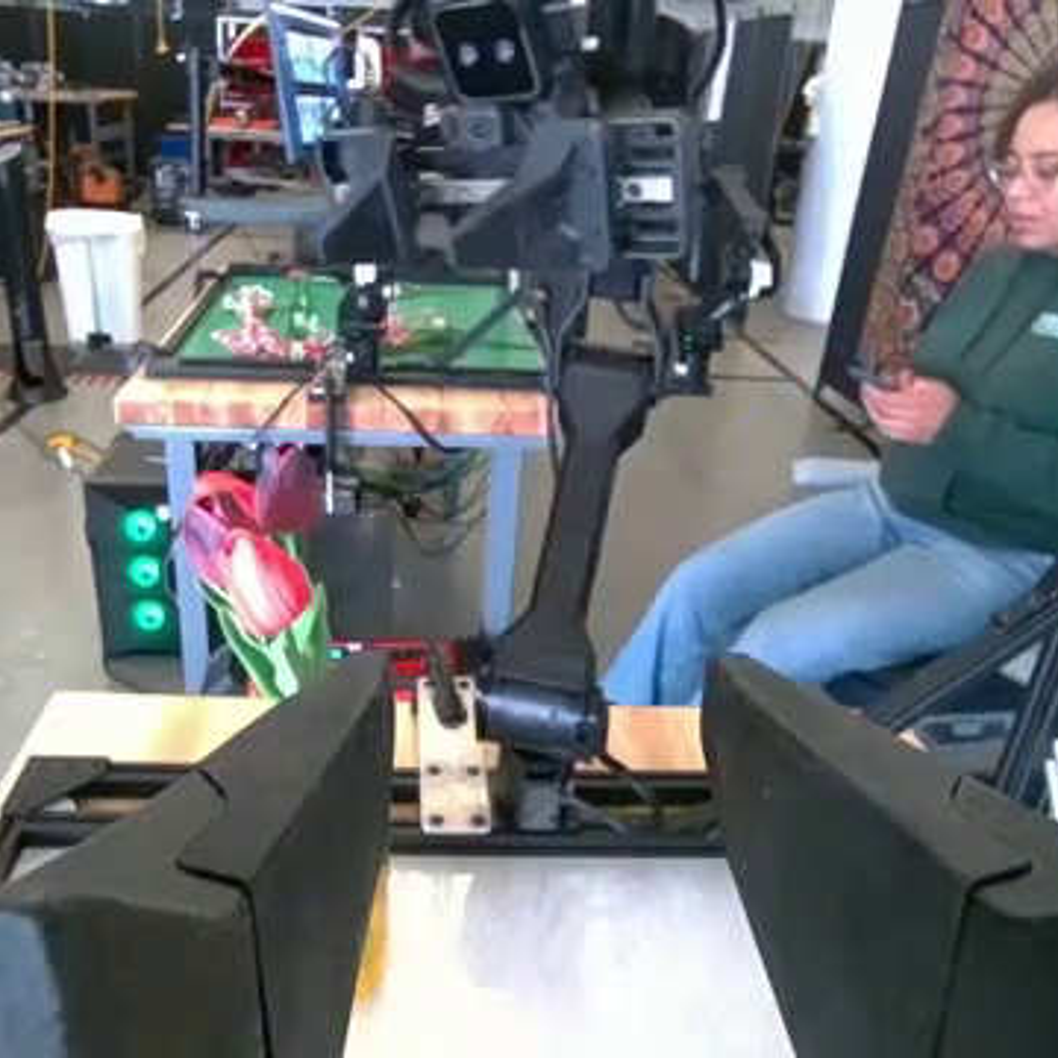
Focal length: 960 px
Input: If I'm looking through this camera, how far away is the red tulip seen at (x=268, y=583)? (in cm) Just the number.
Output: 39.8
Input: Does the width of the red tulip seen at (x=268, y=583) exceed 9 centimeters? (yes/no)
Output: no
